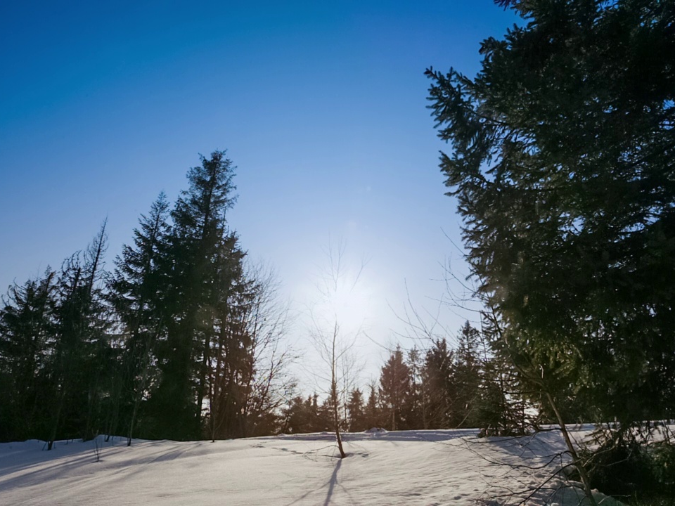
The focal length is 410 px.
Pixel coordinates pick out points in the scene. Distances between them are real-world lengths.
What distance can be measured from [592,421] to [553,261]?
2.05 m

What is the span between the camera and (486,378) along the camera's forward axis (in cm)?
604

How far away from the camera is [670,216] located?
4215 millimetres

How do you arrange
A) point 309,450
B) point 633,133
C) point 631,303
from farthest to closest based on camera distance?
point 309,450 → point 633,133 → point 631,303

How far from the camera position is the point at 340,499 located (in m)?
5.64

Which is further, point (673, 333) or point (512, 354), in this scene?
point (512, 354)

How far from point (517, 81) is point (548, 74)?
1.30 feet

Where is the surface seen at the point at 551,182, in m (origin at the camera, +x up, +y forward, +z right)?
(0.90, 5.03, 2.74)

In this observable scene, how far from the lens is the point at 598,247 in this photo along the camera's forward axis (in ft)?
13.8

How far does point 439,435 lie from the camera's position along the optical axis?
39.1 ft

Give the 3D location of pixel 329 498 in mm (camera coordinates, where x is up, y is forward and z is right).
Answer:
(-3460, 5731, -100)

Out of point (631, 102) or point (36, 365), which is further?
point (36, 365)

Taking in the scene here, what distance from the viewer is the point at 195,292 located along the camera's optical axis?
74.3ft

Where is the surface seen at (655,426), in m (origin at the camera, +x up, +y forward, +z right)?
(-1.91, 4.26, 3.50)

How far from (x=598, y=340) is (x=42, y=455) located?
48.6 ft

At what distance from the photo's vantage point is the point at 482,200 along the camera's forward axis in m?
5.30

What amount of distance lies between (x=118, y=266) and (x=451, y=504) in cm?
2364

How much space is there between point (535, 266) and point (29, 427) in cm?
2232

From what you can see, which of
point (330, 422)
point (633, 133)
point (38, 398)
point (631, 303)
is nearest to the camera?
point (631, 303)

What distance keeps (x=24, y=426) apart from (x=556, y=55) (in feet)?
77.1

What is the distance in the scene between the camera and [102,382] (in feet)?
48.2

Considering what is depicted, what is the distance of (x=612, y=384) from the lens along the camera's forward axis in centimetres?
426

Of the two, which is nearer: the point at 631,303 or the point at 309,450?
the point at 631,303
